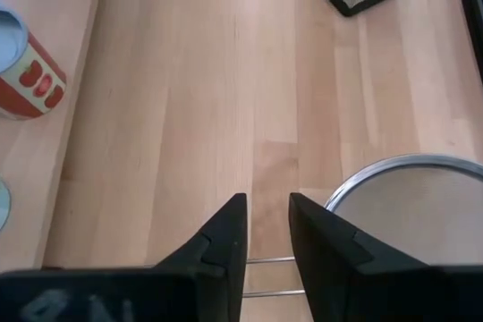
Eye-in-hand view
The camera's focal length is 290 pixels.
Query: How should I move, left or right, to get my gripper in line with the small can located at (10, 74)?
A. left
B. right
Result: A
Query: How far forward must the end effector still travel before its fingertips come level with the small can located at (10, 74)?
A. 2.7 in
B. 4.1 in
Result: B
